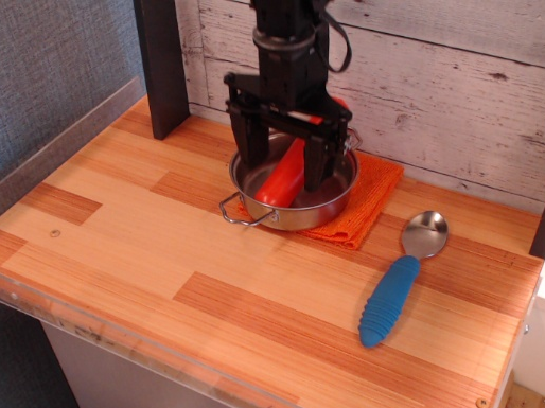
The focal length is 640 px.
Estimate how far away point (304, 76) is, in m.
0.428
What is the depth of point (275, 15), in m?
0.394
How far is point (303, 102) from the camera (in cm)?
43.5
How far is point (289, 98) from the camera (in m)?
0.427
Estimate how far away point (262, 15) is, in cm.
39.7
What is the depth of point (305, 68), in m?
0.425
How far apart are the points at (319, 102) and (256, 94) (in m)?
0.045
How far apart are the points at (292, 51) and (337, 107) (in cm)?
5.1
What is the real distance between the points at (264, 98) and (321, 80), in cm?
4.4
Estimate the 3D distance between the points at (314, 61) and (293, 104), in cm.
3.2
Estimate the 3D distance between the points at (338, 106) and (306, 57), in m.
0.038
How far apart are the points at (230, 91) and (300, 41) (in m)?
0.084
